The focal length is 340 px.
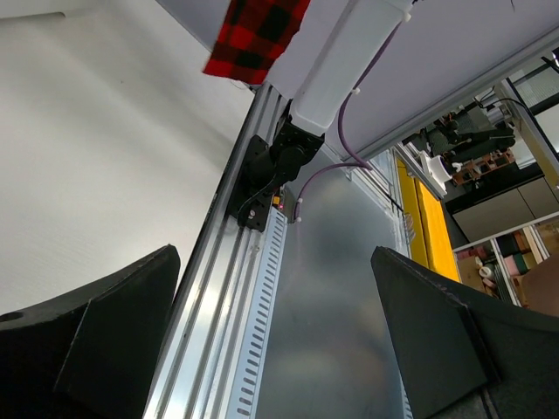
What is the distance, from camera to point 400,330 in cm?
12.0

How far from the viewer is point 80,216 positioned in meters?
0.348

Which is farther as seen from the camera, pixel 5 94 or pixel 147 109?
pixel 147 109

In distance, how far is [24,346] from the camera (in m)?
0.060

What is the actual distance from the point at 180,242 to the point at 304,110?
238mm

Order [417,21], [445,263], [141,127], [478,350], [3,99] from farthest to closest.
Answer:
[445,263], [417,21], [141,127], [3,99], [478,350]

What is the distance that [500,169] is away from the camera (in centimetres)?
493.8

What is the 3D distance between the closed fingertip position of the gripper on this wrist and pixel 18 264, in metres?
0.269

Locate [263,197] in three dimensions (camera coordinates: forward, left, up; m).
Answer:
(0.556, 0.029, 0.024)

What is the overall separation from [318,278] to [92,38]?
49.9cm

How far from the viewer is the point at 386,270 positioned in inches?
5.31

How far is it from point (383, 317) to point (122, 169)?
1.839ft

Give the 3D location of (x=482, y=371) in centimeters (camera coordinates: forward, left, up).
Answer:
(7.1, -4.3, -3.4)

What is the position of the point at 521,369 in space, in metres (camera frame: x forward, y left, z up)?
(0.060, -0.043, -0.028)

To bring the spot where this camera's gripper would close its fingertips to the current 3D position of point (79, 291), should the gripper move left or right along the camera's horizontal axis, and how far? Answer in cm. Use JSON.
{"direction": "left", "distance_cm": 5.5}

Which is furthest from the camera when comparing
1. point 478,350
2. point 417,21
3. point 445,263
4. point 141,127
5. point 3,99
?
point 445,263

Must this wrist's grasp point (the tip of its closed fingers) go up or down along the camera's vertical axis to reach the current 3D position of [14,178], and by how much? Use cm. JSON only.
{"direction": "up", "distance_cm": 5.2}

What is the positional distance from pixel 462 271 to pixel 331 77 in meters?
4.351

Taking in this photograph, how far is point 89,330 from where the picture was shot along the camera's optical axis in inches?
3.17

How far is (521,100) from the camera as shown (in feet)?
2.791

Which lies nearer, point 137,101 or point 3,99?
point 3,99

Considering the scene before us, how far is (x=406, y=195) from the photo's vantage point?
3.018 metres

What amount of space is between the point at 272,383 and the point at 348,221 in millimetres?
427

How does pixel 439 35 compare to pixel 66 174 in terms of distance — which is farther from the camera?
pixel 439 35

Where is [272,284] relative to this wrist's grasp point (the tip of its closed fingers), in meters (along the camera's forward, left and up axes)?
(0.359, 0.010, -0.087)

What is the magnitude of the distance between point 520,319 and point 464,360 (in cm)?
1.6

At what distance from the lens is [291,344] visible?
481mm
